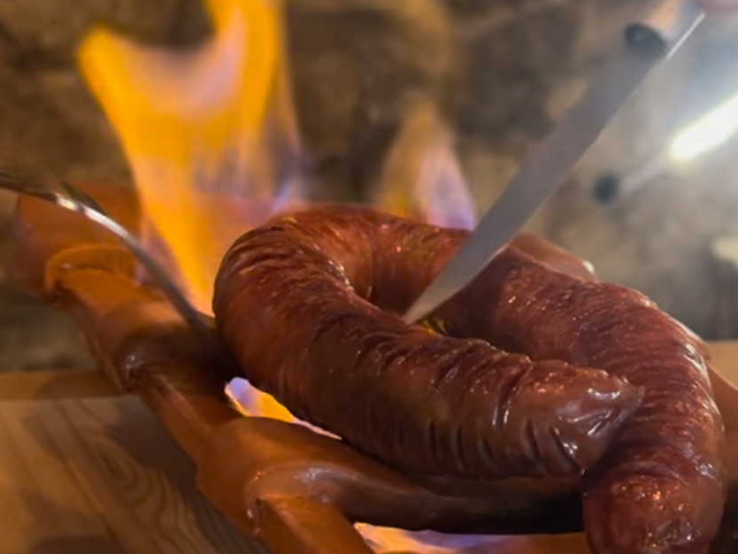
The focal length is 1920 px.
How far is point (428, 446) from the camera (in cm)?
46.5
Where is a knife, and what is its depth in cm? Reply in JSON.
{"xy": [569, 137], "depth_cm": 52.6}
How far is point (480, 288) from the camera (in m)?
0.56
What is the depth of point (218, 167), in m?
0.71
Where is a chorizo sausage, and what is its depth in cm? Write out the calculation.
Location: (485, 376)
Edges: (226, 259), (723, 481)
Size in pixels = √((723 - 226)² + (481 - 259)²) = 544 px
True size ≈ 13.6 cm
Depth = focal length × true size / size in pixels = 1920 × 13.6 / 544 = 48.0 cm
